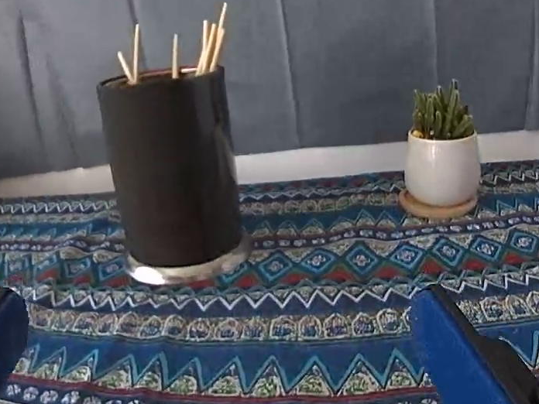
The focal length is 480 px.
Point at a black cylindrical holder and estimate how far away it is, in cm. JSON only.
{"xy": [174, 169], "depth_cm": 35.9}
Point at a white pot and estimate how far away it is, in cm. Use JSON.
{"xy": [441, 156], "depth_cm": 40.1}
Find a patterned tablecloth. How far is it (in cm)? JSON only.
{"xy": [291, 378], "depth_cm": 25.0}
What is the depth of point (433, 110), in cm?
41.4
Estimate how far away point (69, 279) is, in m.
0.403
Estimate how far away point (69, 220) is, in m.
0.546
